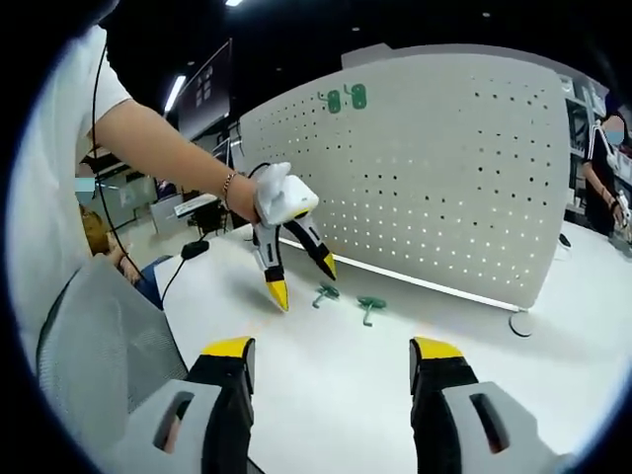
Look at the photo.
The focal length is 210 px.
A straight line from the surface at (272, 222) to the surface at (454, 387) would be 26.8 cm long.
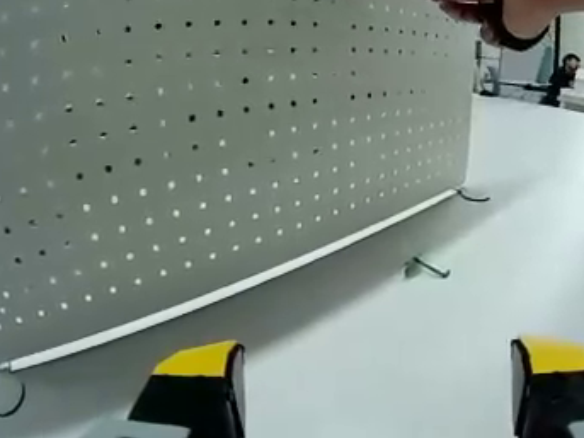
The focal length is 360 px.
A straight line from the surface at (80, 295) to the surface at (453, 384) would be 31.5 cm long.
